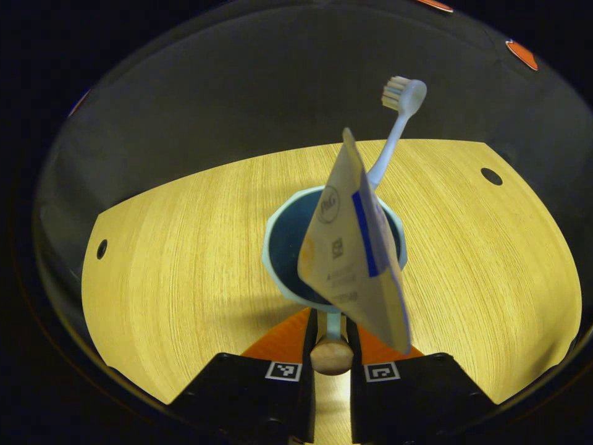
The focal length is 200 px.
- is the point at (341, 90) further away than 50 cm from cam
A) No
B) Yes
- A)
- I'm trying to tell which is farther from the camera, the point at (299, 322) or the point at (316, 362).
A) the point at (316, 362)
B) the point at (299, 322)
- B)
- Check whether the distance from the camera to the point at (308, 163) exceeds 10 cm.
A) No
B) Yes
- B)
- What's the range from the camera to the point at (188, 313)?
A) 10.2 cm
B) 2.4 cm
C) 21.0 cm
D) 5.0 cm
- C)
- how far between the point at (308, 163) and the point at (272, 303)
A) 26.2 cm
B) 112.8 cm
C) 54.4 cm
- A)
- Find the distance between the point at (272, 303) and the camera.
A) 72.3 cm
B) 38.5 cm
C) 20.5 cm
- C)
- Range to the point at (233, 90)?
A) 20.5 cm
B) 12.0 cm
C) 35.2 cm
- A)
